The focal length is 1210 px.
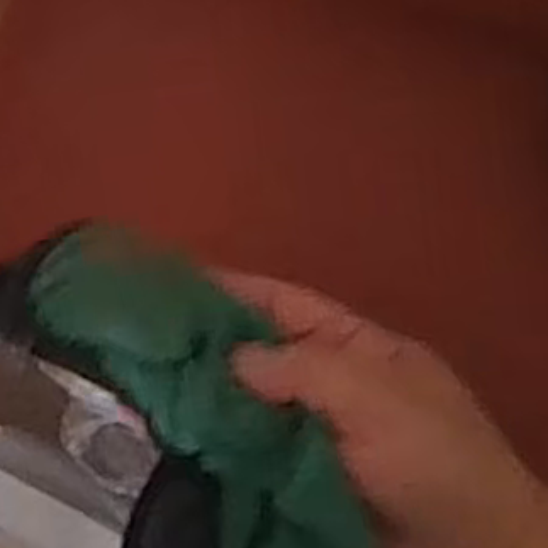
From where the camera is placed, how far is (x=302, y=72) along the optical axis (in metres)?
0.58

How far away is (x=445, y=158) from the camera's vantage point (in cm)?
57.0

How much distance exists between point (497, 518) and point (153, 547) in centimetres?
11.6

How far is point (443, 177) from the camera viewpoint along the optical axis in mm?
575

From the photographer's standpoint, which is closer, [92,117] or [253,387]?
[253,387]

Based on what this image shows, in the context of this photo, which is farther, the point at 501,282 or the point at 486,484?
the point at 501,282

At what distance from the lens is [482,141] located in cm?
56.0

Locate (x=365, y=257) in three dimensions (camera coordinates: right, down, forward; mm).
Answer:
(45, -9, 601)

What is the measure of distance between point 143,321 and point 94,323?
1.6 cm

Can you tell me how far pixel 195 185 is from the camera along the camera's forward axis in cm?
60.3

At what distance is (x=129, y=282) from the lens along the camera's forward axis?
38.8cm

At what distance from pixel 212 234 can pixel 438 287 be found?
115 mm

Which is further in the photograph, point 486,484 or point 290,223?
point 290,223

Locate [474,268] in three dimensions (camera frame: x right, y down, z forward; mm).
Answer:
(94, -3, 583)

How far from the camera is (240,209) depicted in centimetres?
60.7

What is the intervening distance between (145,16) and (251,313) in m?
0.23

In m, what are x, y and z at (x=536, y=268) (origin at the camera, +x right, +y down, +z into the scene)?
(0.121, -0.003, 0.568)

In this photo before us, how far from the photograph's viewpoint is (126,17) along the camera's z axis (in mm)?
569

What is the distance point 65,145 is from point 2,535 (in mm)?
415

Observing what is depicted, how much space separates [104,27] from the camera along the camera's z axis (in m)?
0.57

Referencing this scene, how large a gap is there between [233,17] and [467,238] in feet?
0.50
